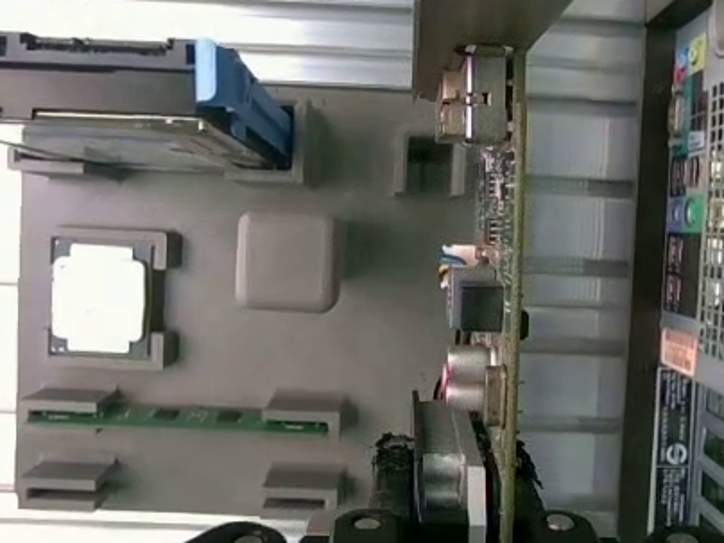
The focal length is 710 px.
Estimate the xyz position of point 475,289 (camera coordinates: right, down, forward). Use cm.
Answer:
(2.1, 0.3, 12.9)

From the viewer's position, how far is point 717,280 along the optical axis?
0.888 ft

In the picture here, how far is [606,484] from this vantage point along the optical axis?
0.35 meters

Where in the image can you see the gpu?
(504, 285)

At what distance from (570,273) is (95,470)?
246 millimetres

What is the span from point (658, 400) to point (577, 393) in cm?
3.9

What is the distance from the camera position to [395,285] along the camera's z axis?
344mm

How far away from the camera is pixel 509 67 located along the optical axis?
11.7 cm

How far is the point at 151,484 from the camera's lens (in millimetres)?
354

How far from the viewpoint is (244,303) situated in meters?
0.21

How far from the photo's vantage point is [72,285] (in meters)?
0.34

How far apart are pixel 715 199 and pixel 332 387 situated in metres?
0.19

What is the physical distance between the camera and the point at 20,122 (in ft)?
0.66

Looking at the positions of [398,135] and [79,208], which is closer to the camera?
[398,135]

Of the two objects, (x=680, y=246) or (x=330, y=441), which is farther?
(x=330, y=441)

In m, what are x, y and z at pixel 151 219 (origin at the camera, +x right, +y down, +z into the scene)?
(-0.100, -0.025, 0.346)

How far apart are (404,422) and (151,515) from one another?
0.13 metres

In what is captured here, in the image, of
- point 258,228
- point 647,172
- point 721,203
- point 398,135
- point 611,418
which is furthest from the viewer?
point 611,418
